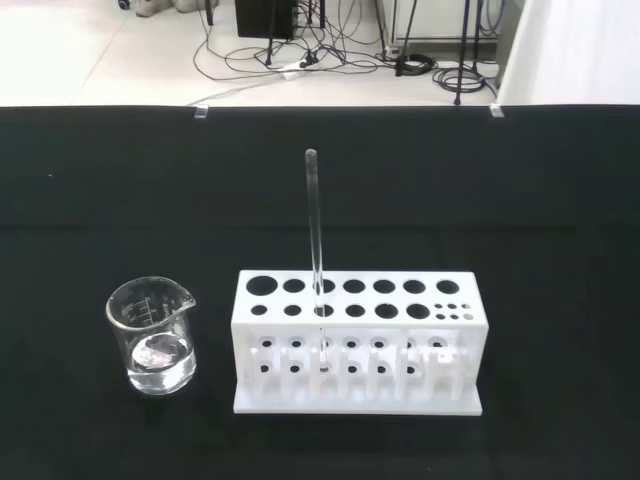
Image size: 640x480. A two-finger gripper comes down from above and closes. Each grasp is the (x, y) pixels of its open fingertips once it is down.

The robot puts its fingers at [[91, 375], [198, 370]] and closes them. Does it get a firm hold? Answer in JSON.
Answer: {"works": false, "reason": "misses"}

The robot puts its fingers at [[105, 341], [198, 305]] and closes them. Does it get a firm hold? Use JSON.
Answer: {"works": true}

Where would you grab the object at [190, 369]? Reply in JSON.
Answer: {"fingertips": [[104, 337], [203, 310]]}

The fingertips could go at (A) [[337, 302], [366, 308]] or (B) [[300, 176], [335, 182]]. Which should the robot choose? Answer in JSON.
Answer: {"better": "B", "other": "too_narrow"}

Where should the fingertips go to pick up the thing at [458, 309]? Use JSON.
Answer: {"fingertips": [[290, 176], [344, 187]]}

